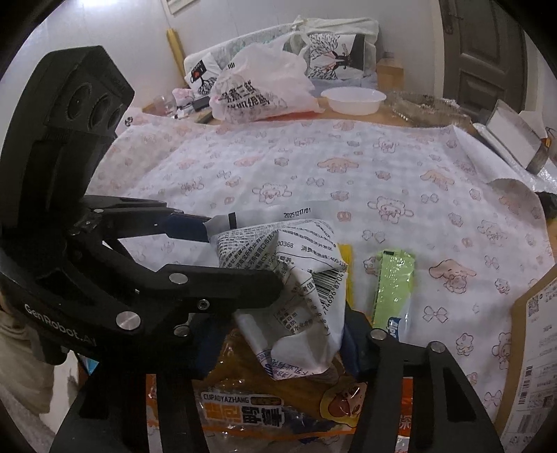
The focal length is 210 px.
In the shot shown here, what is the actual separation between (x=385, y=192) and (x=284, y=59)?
32.6 centimetres

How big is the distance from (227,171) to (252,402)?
28.1cm

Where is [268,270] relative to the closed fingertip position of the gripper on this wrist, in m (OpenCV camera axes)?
(-0.005, -0.021, -0.033)

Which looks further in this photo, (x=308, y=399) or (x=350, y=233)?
(x=350, y=233)

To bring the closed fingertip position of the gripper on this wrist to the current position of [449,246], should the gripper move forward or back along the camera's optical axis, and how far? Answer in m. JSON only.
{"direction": "forward", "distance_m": 0.022}

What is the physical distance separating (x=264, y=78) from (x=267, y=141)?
0.433 feet

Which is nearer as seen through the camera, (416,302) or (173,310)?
(173,310)

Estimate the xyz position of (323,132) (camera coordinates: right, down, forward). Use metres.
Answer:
(0.077, -0.174, 0.319)

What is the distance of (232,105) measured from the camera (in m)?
0.37

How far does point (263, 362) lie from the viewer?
8.8cm

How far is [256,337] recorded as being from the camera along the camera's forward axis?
92 mm

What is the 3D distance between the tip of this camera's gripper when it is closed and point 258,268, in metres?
0.04

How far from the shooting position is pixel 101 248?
0.07 meters

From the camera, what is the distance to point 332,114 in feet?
1.22

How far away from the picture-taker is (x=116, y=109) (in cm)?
8.8

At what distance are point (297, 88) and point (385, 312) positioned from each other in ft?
1.35

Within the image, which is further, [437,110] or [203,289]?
[437,110]

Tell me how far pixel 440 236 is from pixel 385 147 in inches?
6.59

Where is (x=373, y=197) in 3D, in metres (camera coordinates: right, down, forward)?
(0.101, -0.042, 0.207)

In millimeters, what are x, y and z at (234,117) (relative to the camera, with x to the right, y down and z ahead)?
(-93, -258, 406)

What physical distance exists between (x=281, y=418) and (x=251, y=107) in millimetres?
457

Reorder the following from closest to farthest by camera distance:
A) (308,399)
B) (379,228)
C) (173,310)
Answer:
(173,310) → (308,399) → (379,228)

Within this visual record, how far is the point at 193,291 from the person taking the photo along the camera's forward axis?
0.07 meters

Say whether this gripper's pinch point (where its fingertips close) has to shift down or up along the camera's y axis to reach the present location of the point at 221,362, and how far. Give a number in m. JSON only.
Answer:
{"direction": "down", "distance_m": 0.036}

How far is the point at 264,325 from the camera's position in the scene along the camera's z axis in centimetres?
9.3

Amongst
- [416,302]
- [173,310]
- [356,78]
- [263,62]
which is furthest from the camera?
[356,78]

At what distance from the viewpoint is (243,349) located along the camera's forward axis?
106mm
